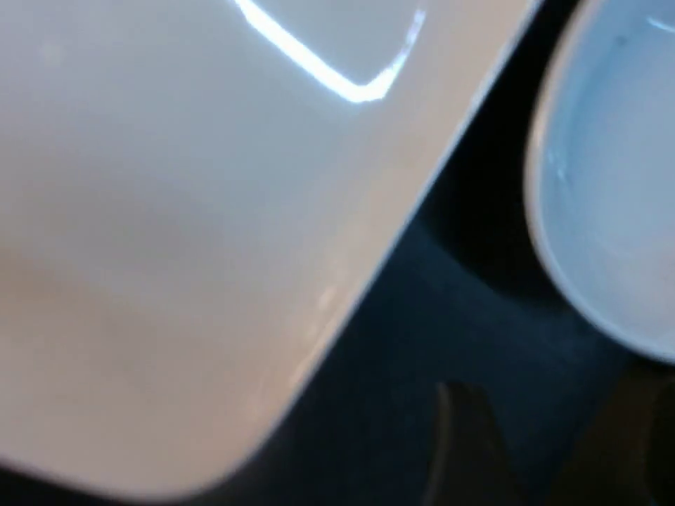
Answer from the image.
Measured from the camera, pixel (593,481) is 262 millimetres away.
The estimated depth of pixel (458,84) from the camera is 217 millimetres.
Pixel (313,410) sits 221 millimetres from the camera.
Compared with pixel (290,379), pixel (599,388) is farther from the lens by 50 millimetres.
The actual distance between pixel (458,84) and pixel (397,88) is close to 22 millimetres.
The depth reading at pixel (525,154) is 212 millimetres.
